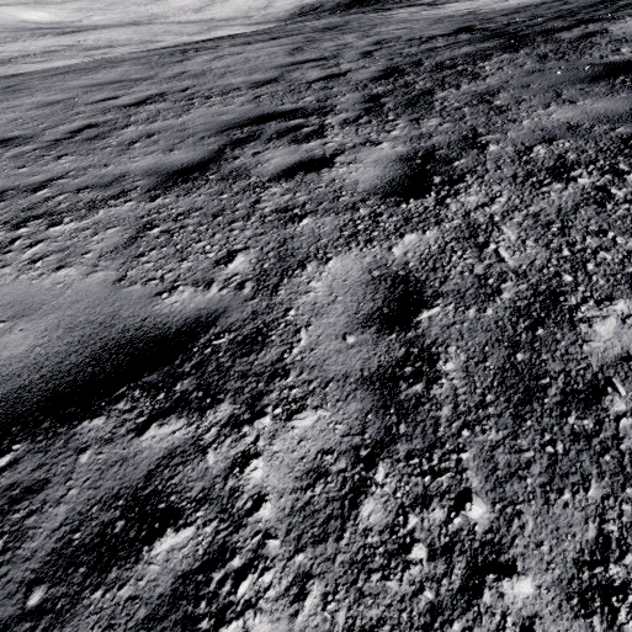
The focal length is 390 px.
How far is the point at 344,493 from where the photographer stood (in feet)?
4.28

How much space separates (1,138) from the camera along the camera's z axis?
5671 mm

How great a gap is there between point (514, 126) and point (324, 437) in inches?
133

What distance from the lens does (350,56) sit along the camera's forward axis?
7874mm

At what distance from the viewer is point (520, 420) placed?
4.56 ft

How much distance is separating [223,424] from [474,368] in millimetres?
1011

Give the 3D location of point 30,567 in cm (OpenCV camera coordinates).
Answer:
(-87, 76, 129)

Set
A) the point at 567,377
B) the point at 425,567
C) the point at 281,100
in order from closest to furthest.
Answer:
the point at 425,567
the point at 567,377
the point at 281,100

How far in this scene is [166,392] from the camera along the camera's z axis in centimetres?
172

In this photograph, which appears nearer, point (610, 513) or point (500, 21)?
point (610, 513)

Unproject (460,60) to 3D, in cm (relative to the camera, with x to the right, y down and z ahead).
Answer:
(227, -402, 586)

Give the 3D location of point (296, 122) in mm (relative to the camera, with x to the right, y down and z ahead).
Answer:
(-229, -2300, 4534)

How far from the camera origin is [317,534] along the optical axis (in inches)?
48.4

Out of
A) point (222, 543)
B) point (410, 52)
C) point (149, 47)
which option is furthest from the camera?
point (149, 47)

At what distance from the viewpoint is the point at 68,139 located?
5209mm

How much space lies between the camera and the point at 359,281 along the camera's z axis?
2.08m

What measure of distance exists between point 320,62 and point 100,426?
27.1 ft

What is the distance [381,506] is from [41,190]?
4.24m

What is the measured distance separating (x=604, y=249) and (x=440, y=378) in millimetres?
1221

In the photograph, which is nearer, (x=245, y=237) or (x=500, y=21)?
(x=245, y=237)

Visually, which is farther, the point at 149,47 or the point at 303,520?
the point at 149,47

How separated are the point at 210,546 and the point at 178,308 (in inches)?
47.8

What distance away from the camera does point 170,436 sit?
5.10 feet
